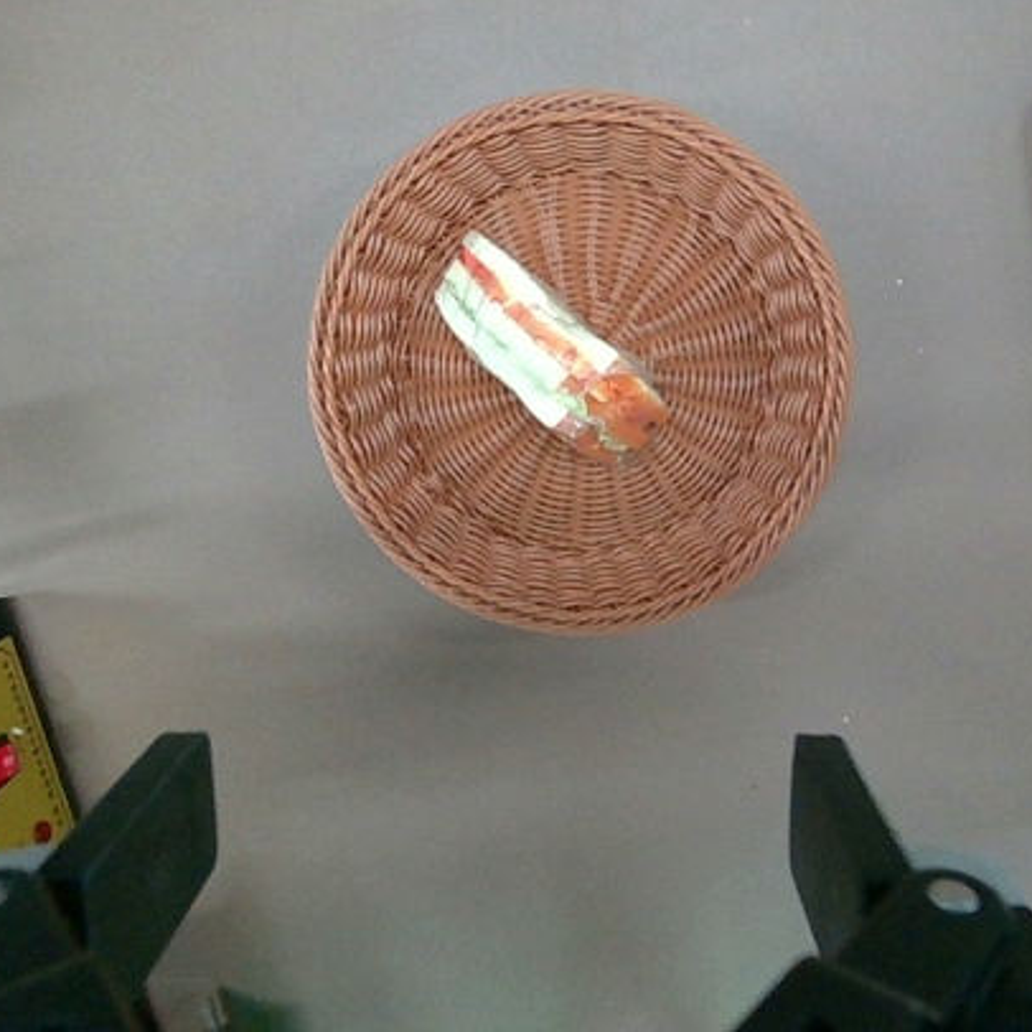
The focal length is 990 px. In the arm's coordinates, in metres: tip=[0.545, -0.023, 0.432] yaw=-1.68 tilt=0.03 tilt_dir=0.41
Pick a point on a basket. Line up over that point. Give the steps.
Basket: pixel (654, 219)
Going straight down, the gripper lands at: (570, 422)
Gap right in the image ≈ 0.050 m
Gap up in the image ≈ 0.117 m
Image right, in the arm's axes = (cos(yaw), sin(yaw)) = (cos(-1.68), sin(-1.68)) = (-0.109, -0.994)
Image up, in the arm's axes = (-sin(yaw), cos(yaw)) = (0.994, -0.109)
Move = gap right × image right + gap up × image up = 0.050 × (-0.109, -0.994) + 0.117 × (0.994, -0.109) = (0.111, -0.062) m
New position = tip + move = (0.545, -0.023) + (0.111, -0.062) = (0.656, -0.085) m
Length of the move = √(0.111² + (-0.062)²) = 0.127 m
Lined up before moving (within 0.02 m)? 0.127 ≥ 0.02, so no
